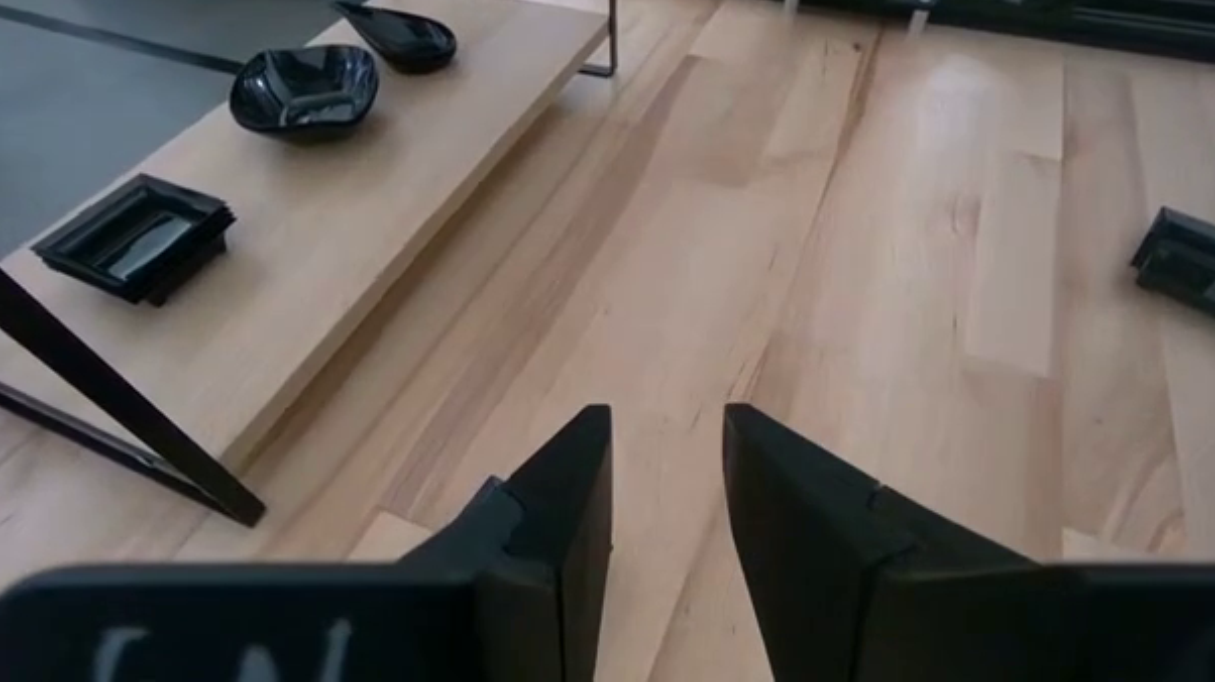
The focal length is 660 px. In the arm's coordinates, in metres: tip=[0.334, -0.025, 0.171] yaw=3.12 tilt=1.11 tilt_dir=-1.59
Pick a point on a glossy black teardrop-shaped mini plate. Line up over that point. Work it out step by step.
Glossy black teardrop-shaped mini plate: at (305, 89)
Spot straight below the gripper: below the image
Gap right in the image ≈ -0.195 m
Gap up in the image ≈ 0.307 m
Image right, in the arm's axes = (cos(yaw), sin(yaw)) = (cos(3.12), sin(3.12)) = (-1.000, 0.022)
Image up, in the arm's axes = (-sin(yaw), cos(yaw)) = (-0.022, -1.000)
Move = gap right × image right + gap up × image up = -0.195 × (-1.000, 0.022) + 0.307 × (-0.022, -1.000) = (0.188, -0.311) m
Goal = tip + move = (0.334, -0.025) + (0.188, -0.311) = (0.522, -0.336) m
Distance to move = √(0.188² + (-0.311)²) = 0.363 m
Lined up before moving (within 0.02 m)? 0.363 ≥ 0.02, so no
